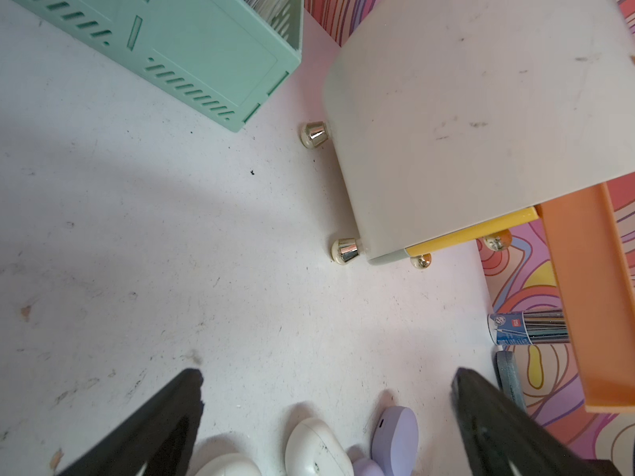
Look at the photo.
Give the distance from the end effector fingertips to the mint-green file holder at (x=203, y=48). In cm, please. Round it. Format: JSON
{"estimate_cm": 19}
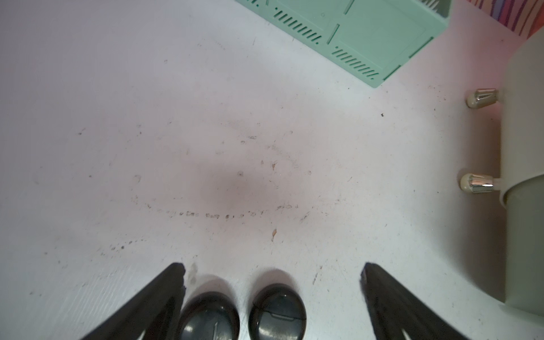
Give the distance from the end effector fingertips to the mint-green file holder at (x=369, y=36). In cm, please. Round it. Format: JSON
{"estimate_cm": 23}
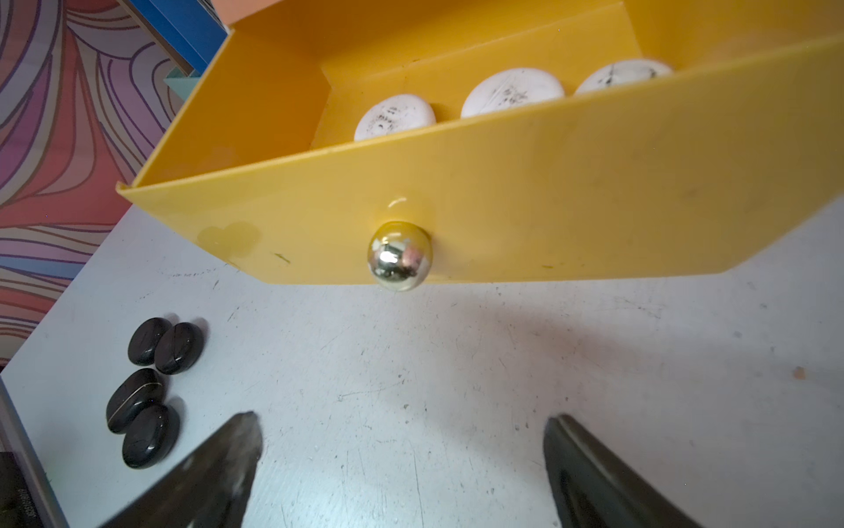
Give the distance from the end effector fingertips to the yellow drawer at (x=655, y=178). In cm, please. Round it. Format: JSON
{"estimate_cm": 10}
